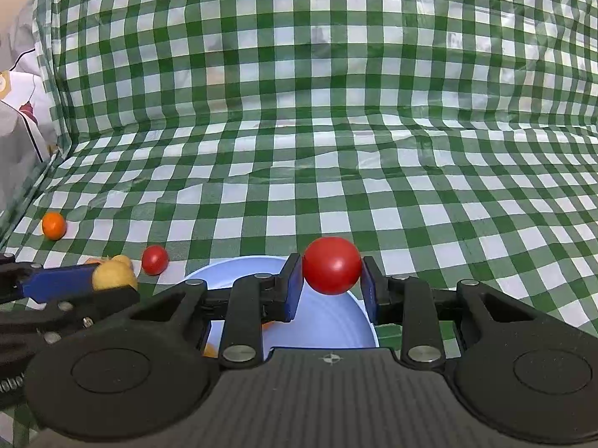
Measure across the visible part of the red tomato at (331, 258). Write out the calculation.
Physical size ≈ 2.7 cm
Edge pixels: (331, 237), (331, 294)
Apparent size = 294 − 237 = 57 px
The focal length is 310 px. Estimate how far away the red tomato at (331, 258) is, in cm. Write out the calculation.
Distance = focal length × physical size / apparent size = 310 × 2.7 / 57 = 14.7 cm
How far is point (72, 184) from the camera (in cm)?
38.6
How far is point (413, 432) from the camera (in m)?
0.037
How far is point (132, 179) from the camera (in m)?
0.413
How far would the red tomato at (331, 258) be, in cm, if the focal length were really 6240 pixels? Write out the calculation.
Distance = focal length × physical size / apparent size = 6240 × 2.7 / 57 = 295.6 cm
